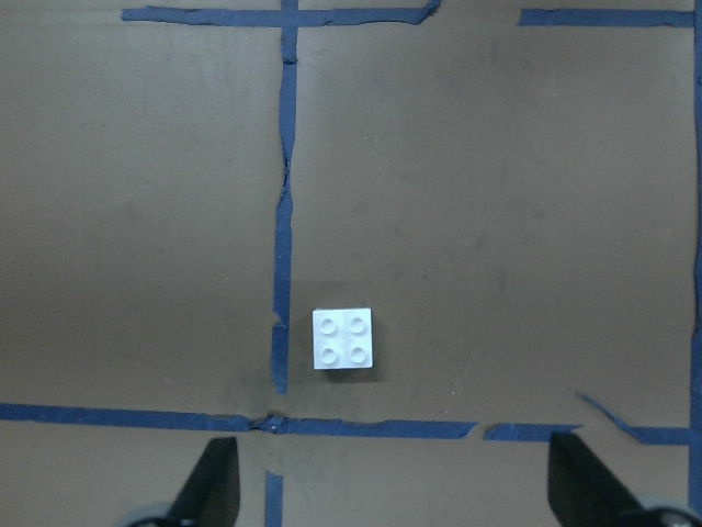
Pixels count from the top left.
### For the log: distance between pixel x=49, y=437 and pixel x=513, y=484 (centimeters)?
~27 cm

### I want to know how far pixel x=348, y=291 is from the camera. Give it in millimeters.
~294 mm

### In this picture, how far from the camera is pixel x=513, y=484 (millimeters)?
~286 mm

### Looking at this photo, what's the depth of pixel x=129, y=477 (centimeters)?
~30 cm

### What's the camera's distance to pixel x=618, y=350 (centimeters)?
~29 cm

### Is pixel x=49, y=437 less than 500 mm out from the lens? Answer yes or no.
yes

